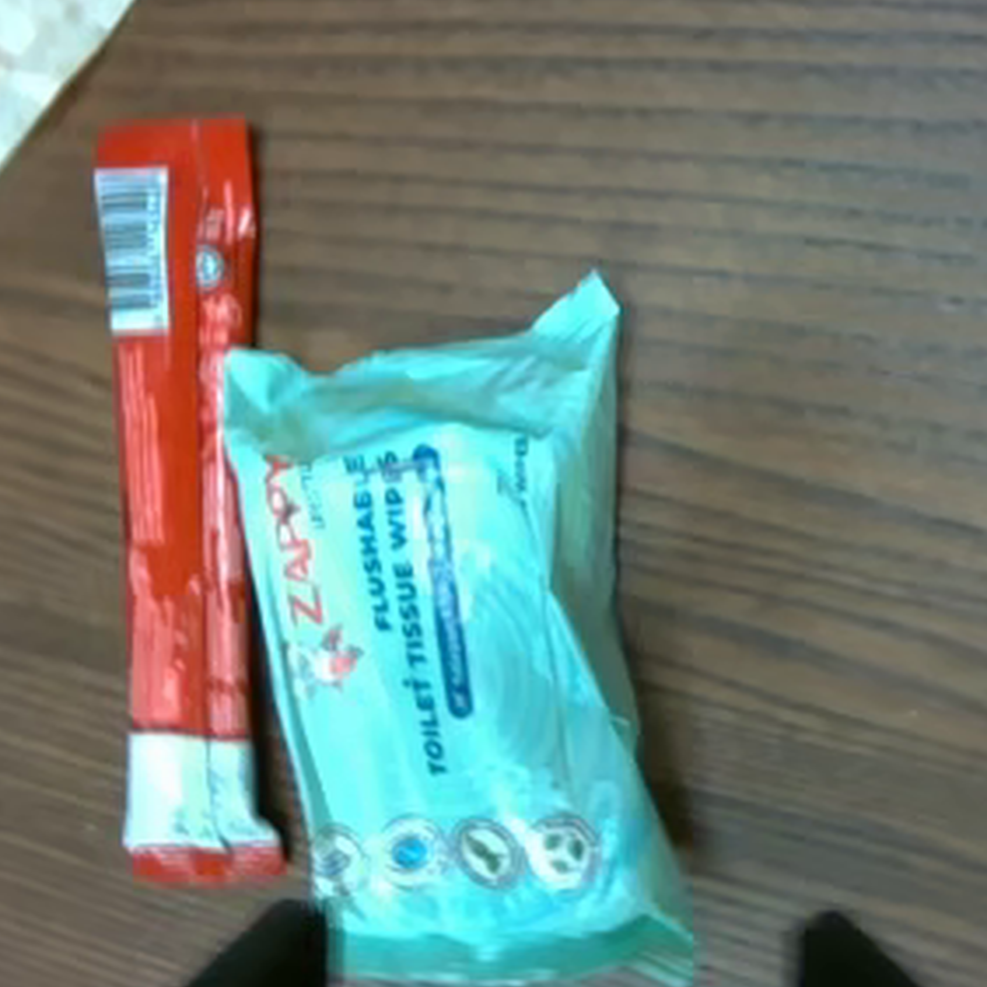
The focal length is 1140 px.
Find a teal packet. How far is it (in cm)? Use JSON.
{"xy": [421, 463], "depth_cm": 20.0}
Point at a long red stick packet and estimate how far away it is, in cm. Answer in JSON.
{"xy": [173, 183], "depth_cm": 22.5}
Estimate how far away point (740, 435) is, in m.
0.22
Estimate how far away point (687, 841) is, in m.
0.23
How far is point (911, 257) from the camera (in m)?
0.21
